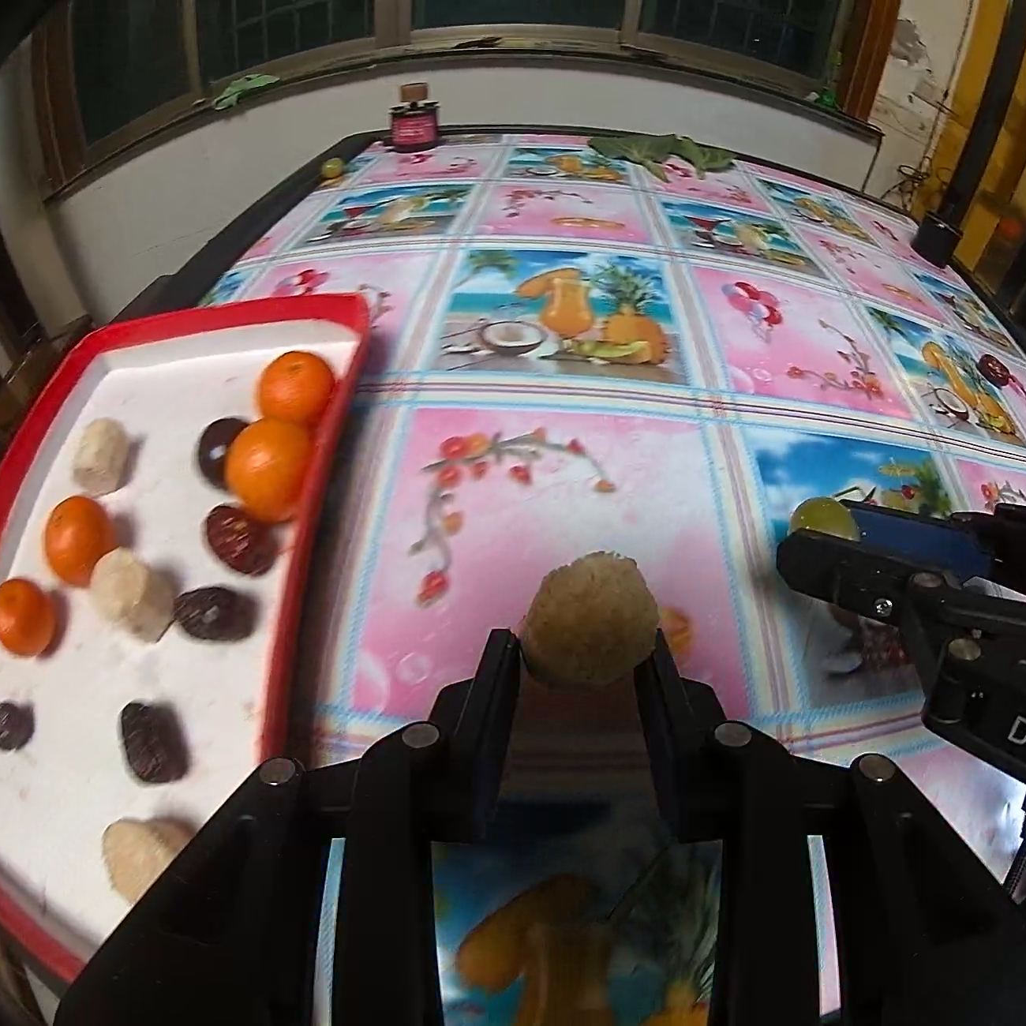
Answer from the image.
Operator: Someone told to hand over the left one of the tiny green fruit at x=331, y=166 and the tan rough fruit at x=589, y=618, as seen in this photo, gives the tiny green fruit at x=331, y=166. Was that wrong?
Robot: No.
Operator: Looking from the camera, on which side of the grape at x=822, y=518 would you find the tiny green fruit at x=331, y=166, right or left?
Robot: Left.
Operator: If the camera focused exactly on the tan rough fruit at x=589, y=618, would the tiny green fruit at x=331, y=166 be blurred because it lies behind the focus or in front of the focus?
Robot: Behind the focus.
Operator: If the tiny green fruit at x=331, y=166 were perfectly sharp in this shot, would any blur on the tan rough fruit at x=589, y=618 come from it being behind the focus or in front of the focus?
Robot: In front of the focus.
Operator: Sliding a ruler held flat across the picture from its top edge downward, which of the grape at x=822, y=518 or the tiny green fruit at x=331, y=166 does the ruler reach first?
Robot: The tiny green fruit.
